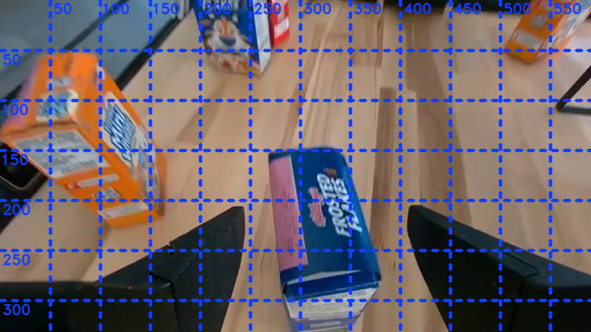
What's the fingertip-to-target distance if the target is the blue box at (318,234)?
Around 1.8 cm

